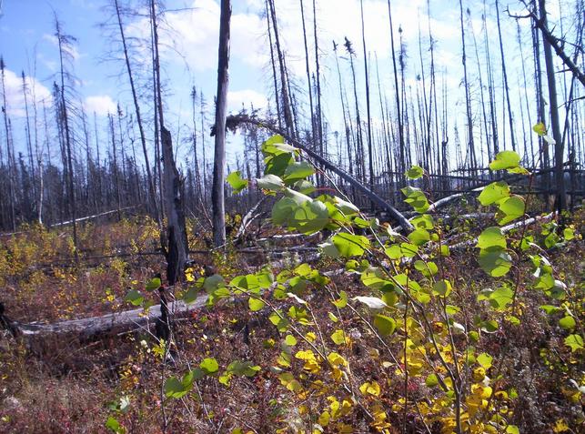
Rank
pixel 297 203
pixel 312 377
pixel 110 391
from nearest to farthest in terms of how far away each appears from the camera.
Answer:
1. pixel 297 203
2. pixel 312 377
3. pixel 110 391

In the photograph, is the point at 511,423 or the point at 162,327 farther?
the point at 162,327

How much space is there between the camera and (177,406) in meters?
2.49

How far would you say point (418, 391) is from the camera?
2.00 metres

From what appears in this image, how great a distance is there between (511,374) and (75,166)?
33303 mm

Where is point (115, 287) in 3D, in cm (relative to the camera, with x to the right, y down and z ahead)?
(-324, 128, 750)

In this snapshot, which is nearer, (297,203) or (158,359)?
(297,203)

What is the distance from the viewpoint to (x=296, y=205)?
2.37ft

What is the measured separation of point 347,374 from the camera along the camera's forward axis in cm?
144

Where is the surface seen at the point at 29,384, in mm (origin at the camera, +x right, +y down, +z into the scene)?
(-2360, 1503, 3686)

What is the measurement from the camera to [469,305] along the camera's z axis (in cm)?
254

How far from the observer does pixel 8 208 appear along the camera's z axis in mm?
31516

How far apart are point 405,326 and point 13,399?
11.8ft

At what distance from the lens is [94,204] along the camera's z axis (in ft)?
108

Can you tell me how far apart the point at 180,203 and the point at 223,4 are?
12.1ft

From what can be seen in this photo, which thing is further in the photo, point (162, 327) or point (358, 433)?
point (162, 327)

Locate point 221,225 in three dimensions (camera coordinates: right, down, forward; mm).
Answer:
(-1238, 143, 7164)

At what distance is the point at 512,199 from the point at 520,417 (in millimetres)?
1319

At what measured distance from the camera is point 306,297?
3.96m

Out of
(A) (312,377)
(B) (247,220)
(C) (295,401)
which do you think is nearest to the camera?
(C) (295,401)

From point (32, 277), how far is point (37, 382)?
5679mm

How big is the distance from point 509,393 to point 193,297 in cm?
147

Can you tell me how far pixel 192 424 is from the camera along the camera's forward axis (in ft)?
6.89
